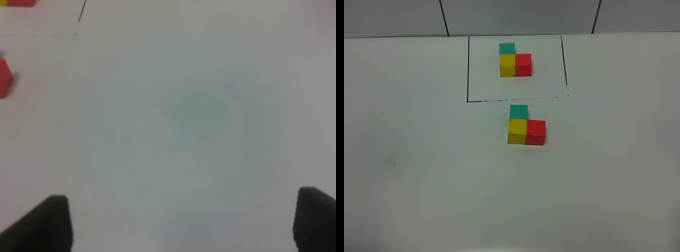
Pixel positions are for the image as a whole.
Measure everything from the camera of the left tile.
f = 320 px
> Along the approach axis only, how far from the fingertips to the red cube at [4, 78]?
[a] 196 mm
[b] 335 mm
[b] 335 mm
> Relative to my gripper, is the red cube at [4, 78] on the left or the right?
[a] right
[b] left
[b] left
